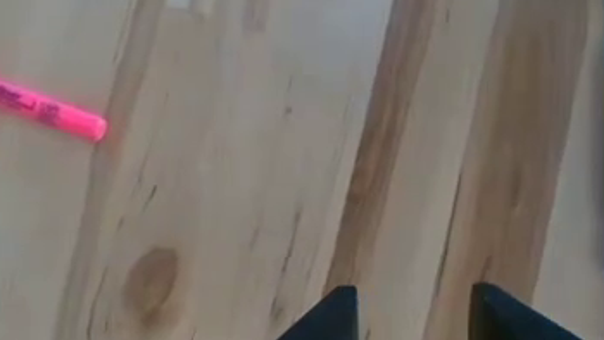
Question: How far does the camera sit from the spot at pixel (x=537, y=56) in inches? Digits only.
Answer: 9.4

Question: How far off is the spot at pixel (x=518, y=256) from whoever took this picture in inches? Digits only.
Answer: 9.0

Question: Tell me if the spot at pixel (x=271, y=244) is nearer to the camera than 4 inches. (Y/N)
Answer: N

Question: i need the depth for the spot at pixel (x=68, y=302)
In inches, please. Digits only.
Answer: 8.5

